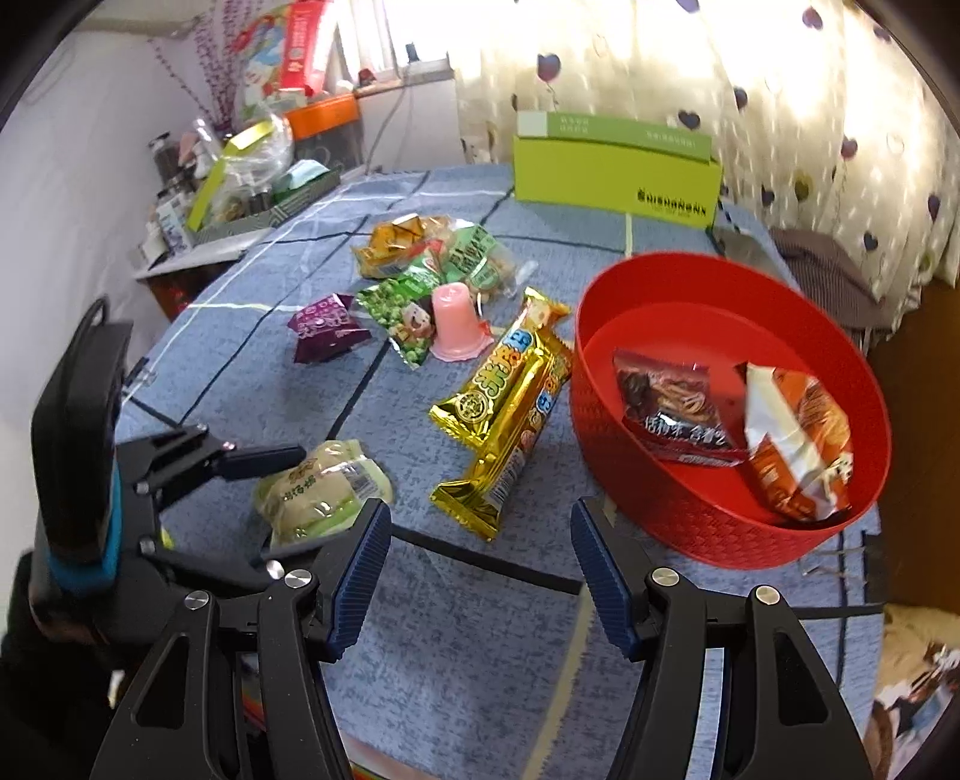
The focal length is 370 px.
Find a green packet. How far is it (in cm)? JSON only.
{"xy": [401, 304], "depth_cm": 24.0}
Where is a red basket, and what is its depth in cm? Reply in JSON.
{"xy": [675, 307], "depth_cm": 25.3}
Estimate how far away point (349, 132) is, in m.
0.692
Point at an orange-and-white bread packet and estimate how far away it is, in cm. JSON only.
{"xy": [781, 450], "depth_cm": 12.8}
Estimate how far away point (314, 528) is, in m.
0.162
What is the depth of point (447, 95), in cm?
61.0
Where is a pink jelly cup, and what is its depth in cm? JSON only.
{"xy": [461, 334], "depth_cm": 23.9}
